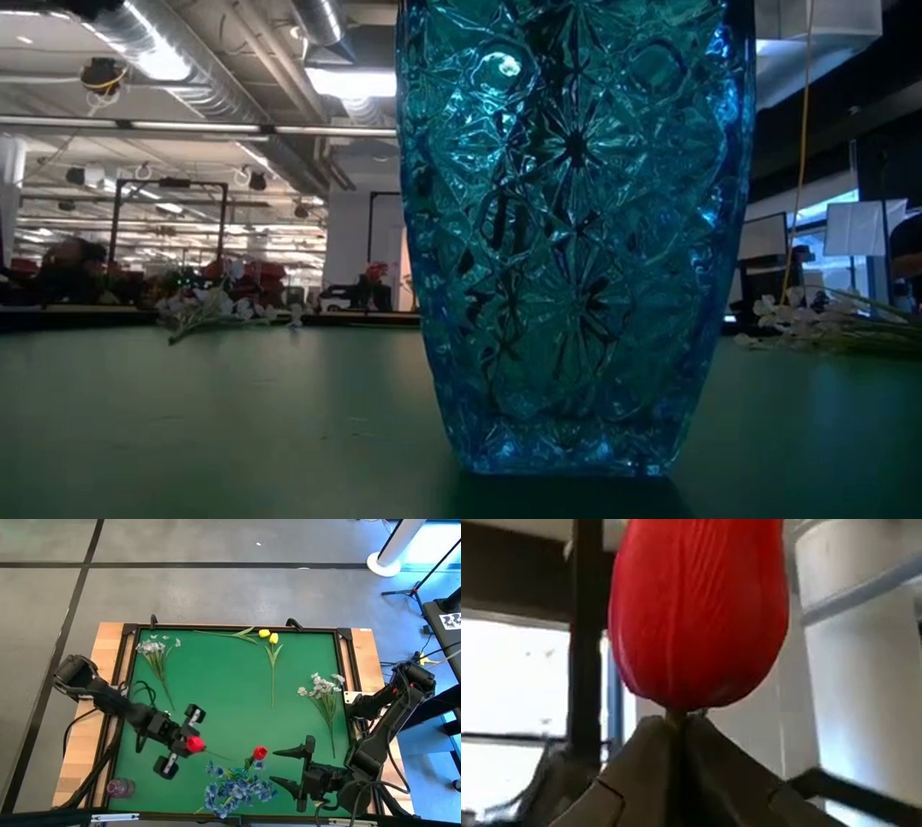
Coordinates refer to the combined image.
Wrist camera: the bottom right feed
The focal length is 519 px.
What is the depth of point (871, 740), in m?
2.586
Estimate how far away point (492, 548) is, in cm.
354.6
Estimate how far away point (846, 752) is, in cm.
264.3
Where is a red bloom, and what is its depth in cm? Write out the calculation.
Pixel: (698, 586)
Edge pixels: (611, 588), (787, 588)
Apparent size = 787 - 611 = 176 px
True size ≈ 3.5 cm
Distance from the camera = focal length * true size / apparent size = 519 * 3.5 / 176 = 10.3 cm
